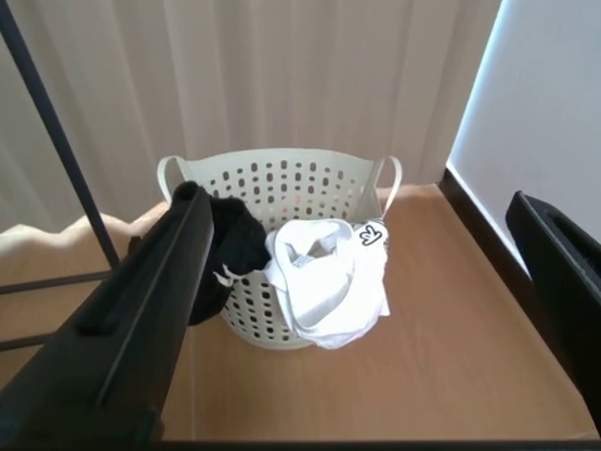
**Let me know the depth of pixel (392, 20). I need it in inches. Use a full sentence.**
The camera sees pixel (392, 20) at a depth of 38in.

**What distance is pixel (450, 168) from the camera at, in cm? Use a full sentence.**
Pixel (450, 168) has a depth from the camera of 131cm.

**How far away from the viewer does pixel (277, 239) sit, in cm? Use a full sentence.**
The distance from the camera to pixel (277, 239) is 70cm.

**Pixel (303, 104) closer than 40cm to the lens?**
No

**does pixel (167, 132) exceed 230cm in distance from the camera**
No

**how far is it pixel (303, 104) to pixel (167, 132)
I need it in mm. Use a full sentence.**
Measured point to point, pixel (303, 104) and pixel (167, 132) are 358mm apart.

